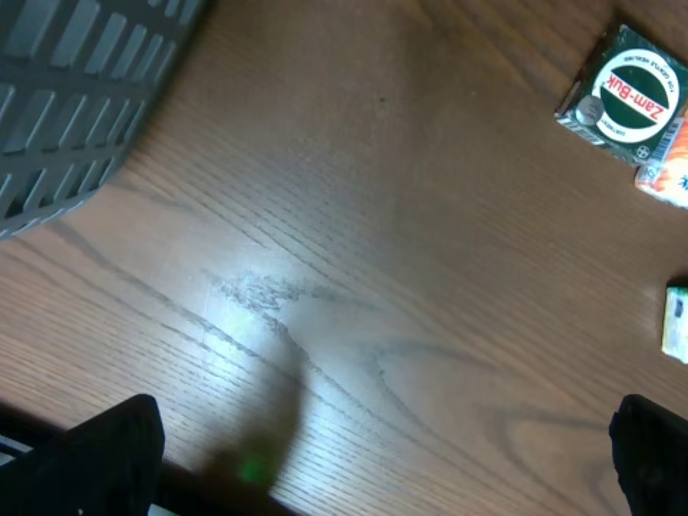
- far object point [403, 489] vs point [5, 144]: Point [403, 489].
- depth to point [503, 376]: 13.5 inches.
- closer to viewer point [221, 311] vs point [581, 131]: Point [581, 131].
